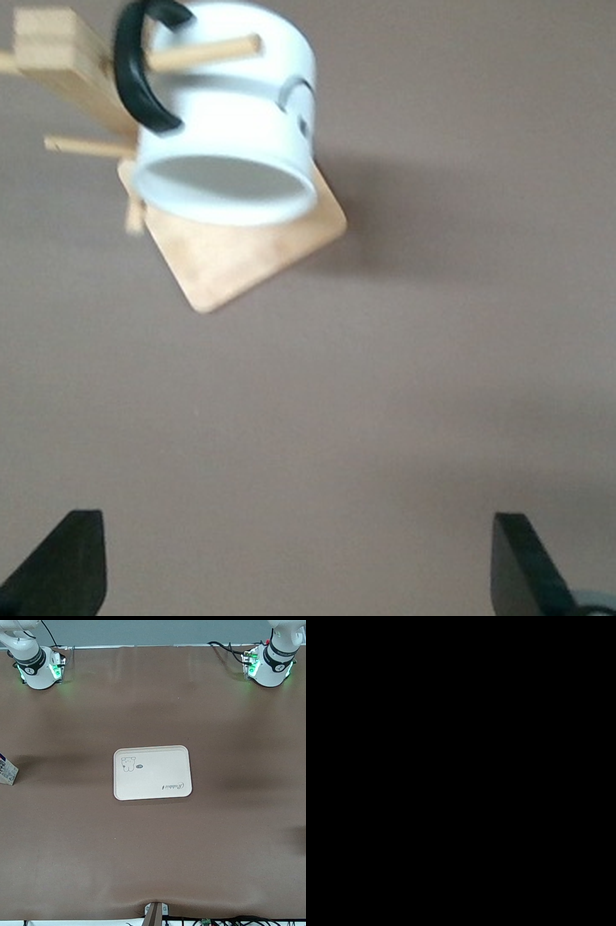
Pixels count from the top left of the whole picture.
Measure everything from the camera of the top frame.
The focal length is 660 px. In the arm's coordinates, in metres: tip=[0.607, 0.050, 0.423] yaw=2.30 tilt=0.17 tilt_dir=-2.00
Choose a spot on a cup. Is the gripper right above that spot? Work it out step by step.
Cup: at (228, 114)
Spot straight below the gripper: (364, 402)
Offset right in the image: about -0.048 m
Offset up in the image: about 0.158 m
Image right, in the arm's axes = (cos(yaw), sin(yaw)) = (cos(2.30), sin(2.30)) = (-0.666, 0.746)
Image up, in the arm's axes = (-sin(yaw), cos(yaw)) = (-0.746, -0.666)
Move = offset right * image right + offset up * image up = -0.048 * (-0.666, 0.746) + 0.158 * (-0.746, -0.666) = (-0.086, -0.141) m
New position = tip + move = (0.607, 0.050) + (-0.086, -0.141) = (0.521, -0.091) m
Distance to move = sqrt((-0.086)^2 + (-0.141)^2) = 0.165 m
Lined up (within 0.02 m)? 0.165 >= 0.02, so no
